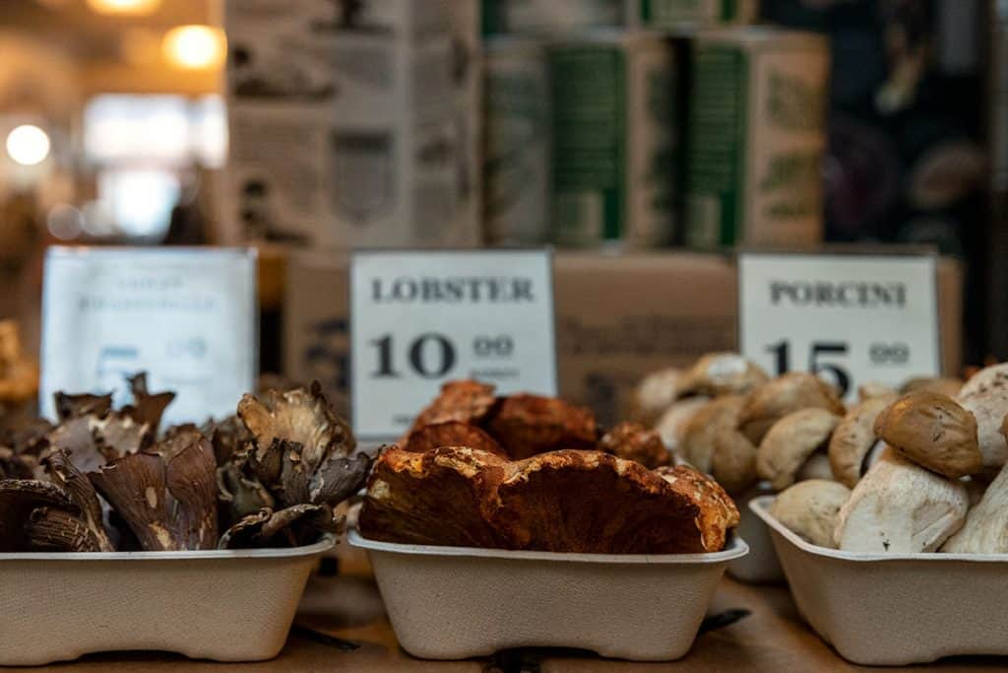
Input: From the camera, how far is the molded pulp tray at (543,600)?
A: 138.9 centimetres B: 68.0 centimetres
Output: B
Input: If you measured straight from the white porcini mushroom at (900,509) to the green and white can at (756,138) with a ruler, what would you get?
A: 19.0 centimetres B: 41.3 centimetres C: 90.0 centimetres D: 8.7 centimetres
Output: B
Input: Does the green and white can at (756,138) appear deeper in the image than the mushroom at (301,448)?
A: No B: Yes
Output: B
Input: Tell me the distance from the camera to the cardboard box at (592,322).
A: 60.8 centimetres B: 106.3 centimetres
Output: B
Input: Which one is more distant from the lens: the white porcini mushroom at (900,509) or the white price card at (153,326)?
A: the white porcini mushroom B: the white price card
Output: B
